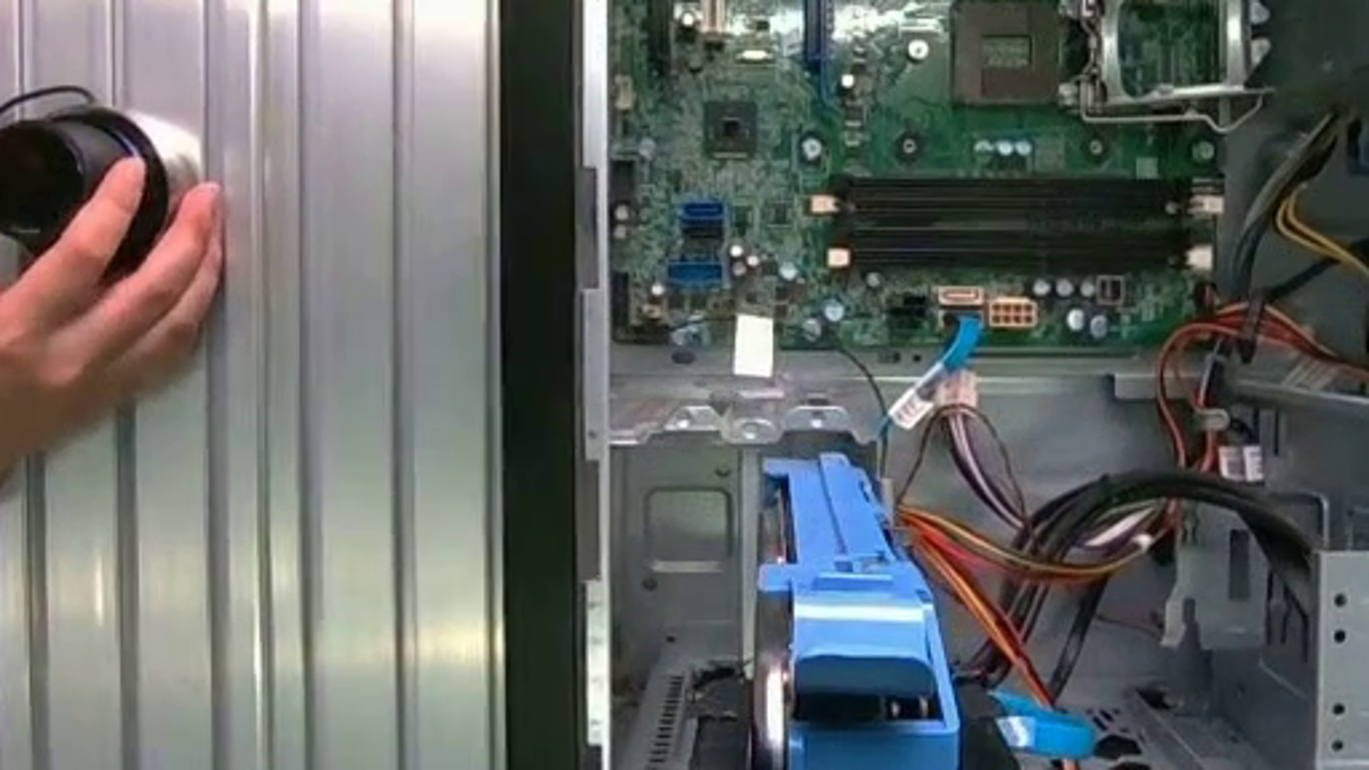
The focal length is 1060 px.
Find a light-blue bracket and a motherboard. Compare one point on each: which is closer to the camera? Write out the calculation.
Light-blue bracket: pixel (870, 741), depth ~ 13.0 cm
Motherboard: pixel (859, 159), depth ~ 42.2 cm
Comparison: 13.0 < 42.2
Answer: light-blue bracket
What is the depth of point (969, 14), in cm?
41.9
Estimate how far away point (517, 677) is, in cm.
27.0
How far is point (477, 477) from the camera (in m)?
0.442
